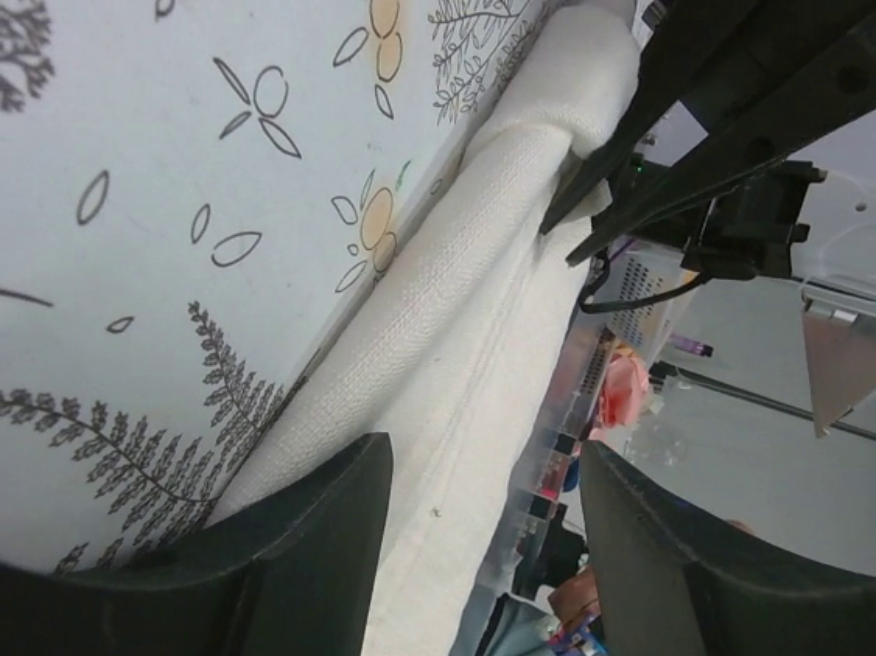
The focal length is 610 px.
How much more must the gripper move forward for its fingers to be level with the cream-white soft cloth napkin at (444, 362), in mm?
28 millimeters.
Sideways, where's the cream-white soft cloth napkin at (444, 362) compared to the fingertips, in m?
Around 0.010 meters left.
